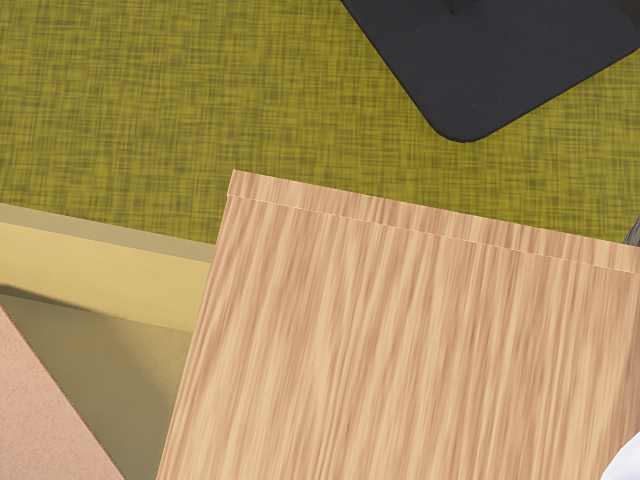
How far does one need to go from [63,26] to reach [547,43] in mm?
321

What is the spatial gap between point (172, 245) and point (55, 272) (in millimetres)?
79

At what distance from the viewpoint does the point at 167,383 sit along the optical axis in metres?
0.596

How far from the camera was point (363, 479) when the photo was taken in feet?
1.431

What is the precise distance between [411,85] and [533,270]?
14.79 inches

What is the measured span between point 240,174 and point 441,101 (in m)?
0.364

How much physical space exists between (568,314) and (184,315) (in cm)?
19.5

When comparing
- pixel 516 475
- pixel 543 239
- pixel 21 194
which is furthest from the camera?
pixel 21 194

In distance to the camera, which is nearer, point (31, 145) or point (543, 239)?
point (543, 239)

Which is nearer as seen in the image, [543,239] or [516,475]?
[516,475]

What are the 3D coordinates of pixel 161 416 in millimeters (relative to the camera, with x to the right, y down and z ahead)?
(-74, 82, 591)

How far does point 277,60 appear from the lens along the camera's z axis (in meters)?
0.840

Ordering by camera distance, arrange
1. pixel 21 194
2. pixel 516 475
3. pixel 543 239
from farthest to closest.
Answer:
1. pixel 21 194
2. pixel 543 239
3. pixel 516 475

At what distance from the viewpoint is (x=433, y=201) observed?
0.804 metres

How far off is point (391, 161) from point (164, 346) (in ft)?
0.861

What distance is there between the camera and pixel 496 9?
84.2 cm

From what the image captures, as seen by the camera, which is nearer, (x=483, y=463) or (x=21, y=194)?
(x=483, y=463)

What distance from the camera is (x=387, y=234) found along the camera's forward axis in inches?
18.44

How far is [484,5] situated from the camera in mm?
843

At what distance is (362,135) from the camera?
2.690 ft

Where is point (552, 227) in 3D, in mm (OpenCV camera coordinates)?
(146, -8, 797)

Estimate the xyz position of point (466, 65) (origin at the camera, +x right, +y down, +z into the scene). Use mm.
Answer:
(95, -114, 827)

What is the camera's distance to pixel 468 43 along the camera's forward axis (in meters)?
0.833
